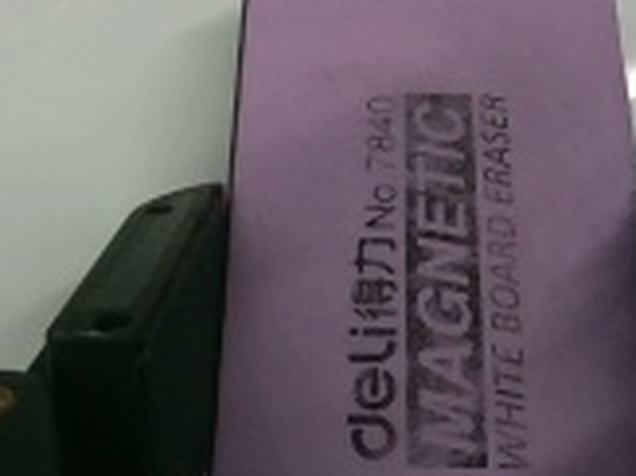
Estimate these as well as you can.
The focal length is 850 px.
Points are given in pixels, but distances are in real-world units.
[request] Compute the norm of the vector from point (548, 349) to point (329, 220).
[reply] My estimate is 0.027 metres.
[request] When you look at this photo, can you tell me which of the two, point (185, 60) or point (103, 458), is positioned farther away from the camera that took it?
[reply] The more distant is point (185, 60).
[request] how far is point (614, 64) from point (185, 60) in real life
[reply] Estimated: 0.078 metres.
